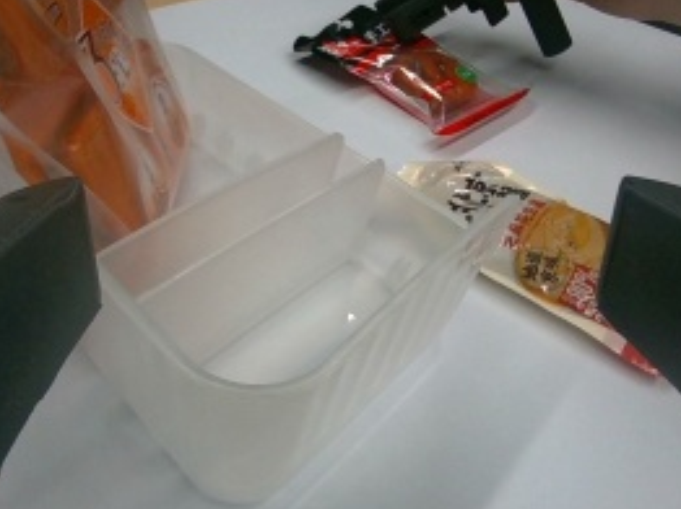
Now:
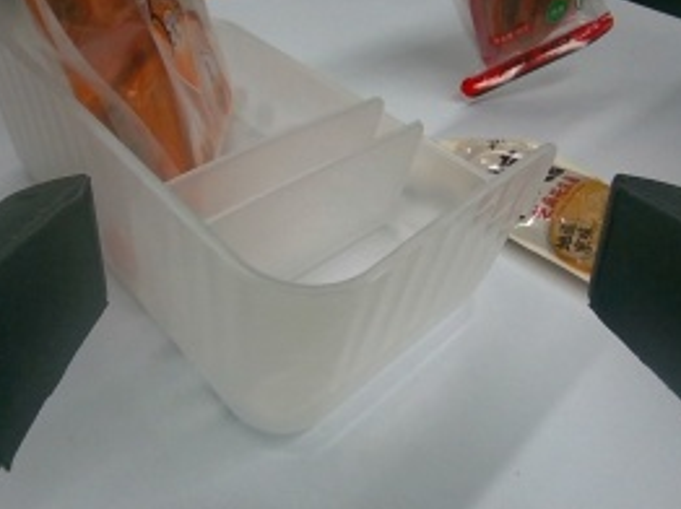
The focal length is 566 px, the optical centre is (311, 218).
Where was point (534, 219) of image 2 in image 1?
[499, 249]
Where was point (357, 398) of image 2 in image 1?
[323, 454]
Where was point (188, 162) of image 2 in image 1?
[138, 215]
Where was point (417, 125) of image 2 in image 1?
[378, 164]
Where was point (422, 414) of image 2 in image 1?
[390, 468]
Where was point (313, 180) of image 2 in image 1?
[270, 231]
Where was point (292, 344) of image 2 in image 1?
[247, 433]
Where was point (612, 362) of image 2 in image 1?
[580, 399]
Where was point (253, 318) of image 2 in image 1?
[203, 410]
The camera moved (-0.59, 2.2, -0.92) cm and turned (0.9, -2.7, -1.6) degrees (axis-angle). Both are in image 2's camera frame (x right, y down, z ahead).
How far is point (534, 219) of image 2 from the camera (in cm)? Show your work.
In image 1: (499, 249)
Lens distortion: small
Without the rotation = (499, 249) rotated by (-0.9, 2.7, 1.6) degrees = (528, 264)
Disparity in y = 264 - 219 = 45 px
Pixels from centre = 264 - 218 = 46 px
Depth = (focal length * move down - pixels from centre * move ahead) / disparity = (566 * 2.2 - 46 * (-0.92)) / 45 = (1245.2 - (-42.32)) / 45 = 1287.52 / 45 = 28.6 cm
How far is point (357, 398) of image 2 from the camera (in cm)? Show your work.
In image 1: (323, 454)
Lens distortion: small
Without the rotation = (323, 454) rotated by (-0.9, 2.7, 1.6) degrees = (343, 466)
Disparity in y = 466 - 398 = 68 px
Pixels from centre = 466 - 218 = 248 px
Depth = (focal length * move down - pixels from centre * move ahead) / disparity = (566 * 2.2 - 248 * (-0.92)) / 68 = (1245.2 - (-228.16)) / 68 = 1473.36 / 68 = 21.7 cm
